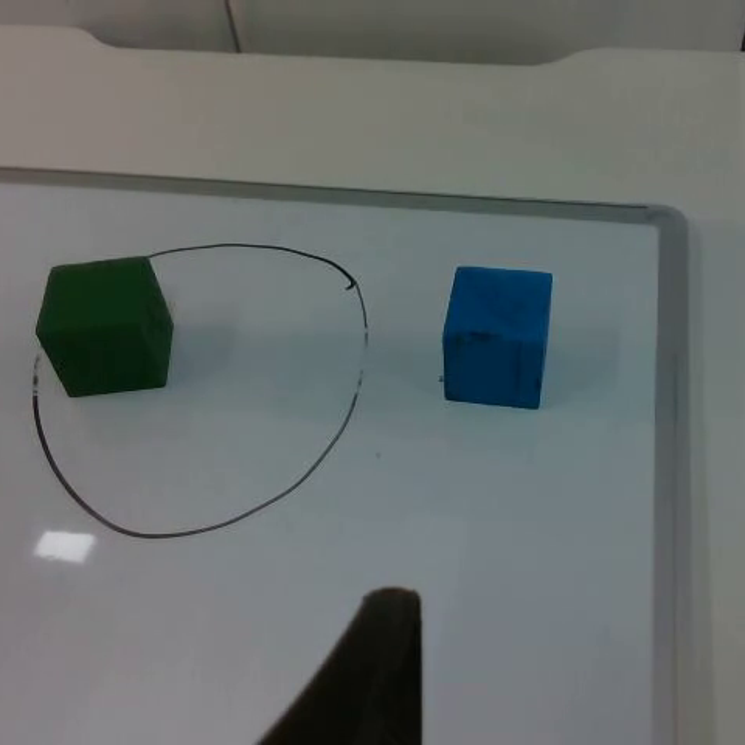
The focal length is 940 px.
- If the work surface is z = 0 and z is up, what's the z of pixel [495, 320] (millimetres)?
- 55 millimeters
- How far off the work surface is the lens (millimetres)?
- 367 millimeters
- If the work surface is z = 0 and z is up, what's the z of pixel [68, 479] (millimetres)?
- 0 millimeters
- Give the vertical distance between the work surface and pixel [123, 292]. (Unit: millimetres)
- 55 millimeters
